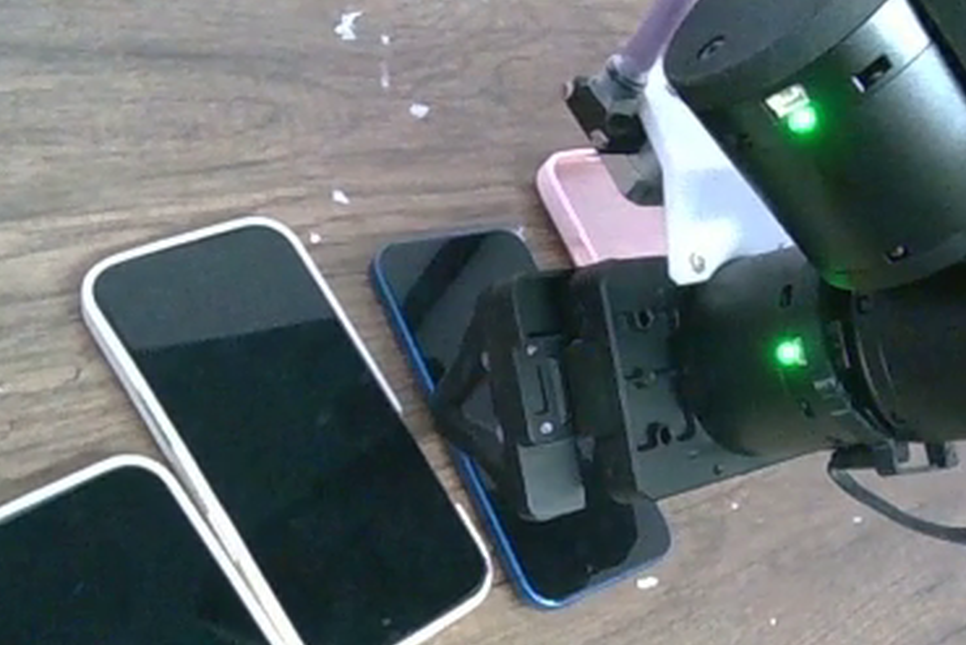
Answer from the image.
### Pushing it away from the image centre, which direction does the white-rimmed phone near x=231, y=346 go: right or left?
Left.

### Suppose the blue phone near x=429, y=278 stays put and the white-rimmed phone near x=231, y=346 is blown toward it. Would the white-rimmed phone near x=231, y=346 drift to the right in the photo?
Yes.

